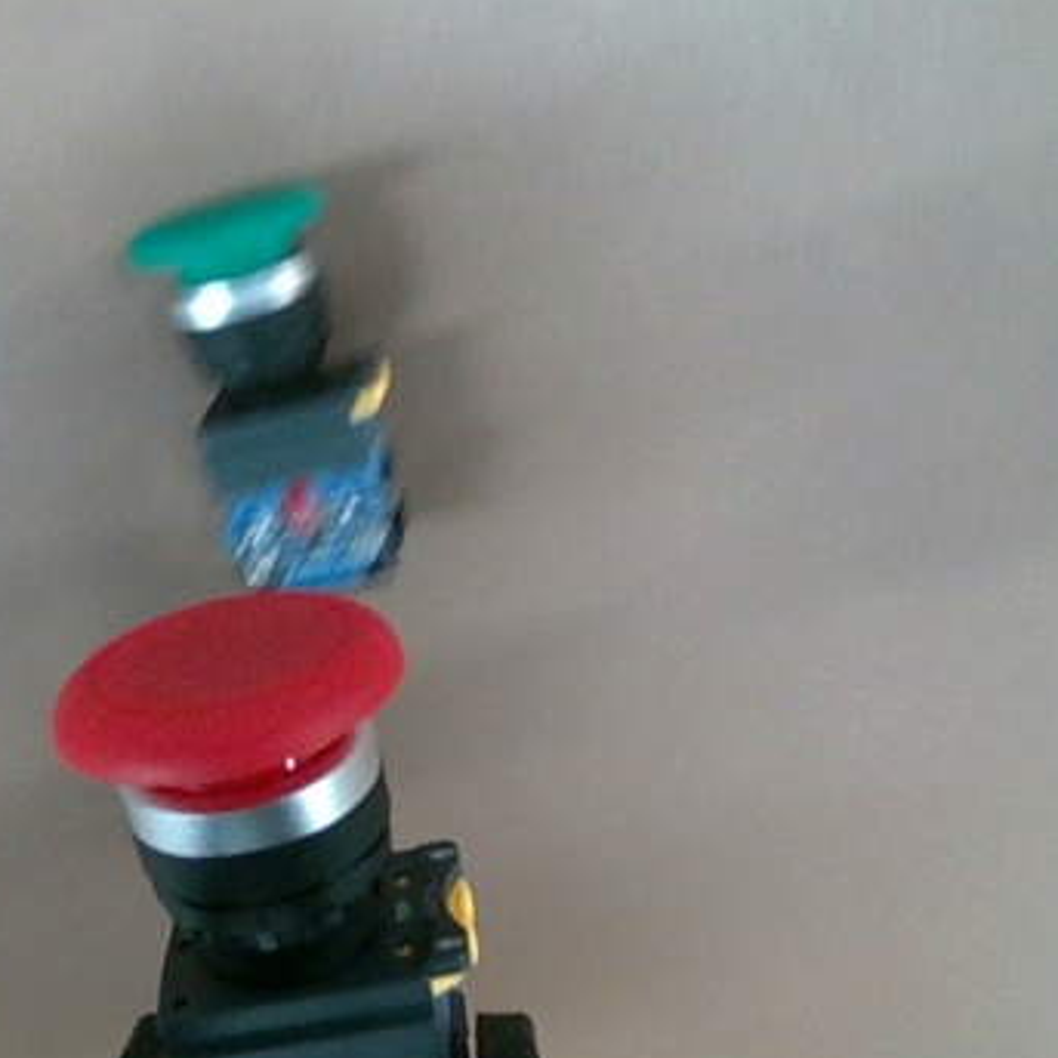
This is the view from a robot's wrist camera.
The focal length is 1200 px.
Calling sorted(objects, key=lambda o: o.y) on pixel coordinates with y pointing down, which is last, the red button at column 214, row 704 or the green-capped button at column 229, row 235?
The red button
Would the left arm have the shorter reach to the red button at column 214, row 704, if arms stood at the photo's left and right edges?
Yes
